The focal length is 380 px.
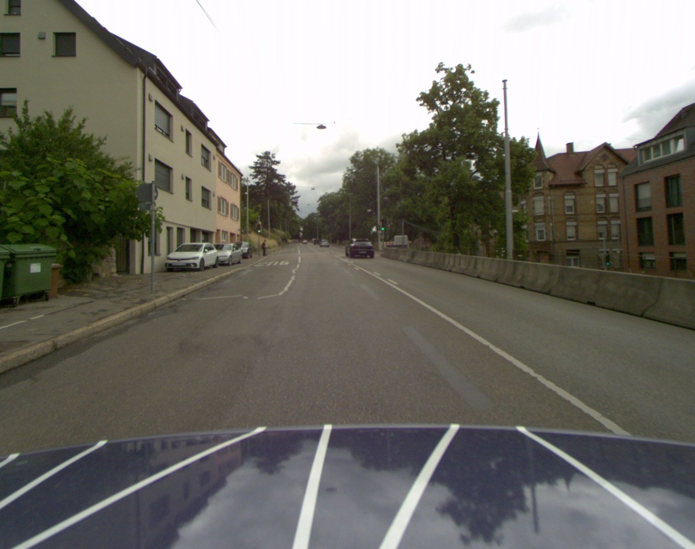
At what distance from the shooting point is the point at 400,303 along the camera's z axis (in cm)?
882

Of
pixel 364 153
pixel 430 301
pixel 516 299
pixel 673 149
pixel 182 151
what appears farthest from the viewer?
pixel 364 153

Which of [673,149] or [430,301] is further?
[673,149]

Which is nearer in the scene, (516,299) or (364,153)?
(516,299)

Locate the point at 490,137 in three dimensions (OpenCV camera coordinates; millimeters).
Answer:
(8798, -8549, 23069)

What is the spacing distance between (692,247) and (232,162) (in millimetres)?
35120

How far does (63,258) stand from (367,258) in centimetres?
1832

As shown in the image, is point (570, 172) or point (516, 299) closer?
point (516, 299)

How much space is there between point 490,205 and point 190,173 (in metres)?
19.0

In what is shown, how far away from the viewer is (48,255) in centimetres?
915

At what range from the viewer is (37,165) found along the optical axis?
34.2ft

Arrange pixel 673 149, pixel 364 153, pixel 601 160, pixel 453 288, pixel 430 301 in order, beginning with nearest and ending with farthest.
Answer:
pixel 430 301
pixel 453 288
pixel 673 149
pixel 601 160
pixel 364 153

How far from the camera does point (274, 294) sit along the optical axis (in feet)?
37.9

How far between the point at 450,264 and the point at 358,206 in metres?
44.6

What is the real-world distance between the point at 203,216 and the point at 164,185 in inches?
232

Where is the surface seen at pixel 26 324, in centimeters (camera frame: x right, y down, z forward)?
(-642, 98, 731)

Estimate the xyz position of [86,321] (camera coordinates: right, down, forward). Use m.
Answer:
(-5.35, 0.95, 7.53)

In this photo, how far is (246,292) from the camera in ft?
40.3

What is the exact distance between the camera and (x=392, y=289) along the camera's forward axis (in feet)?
35.5

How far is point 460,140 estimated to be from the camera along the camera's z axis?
22701 millimetres

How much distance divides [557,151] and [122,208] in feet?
174

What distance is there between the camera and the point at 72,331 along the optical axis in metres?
6.83

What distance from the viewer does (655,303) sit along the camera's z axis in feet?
24.8
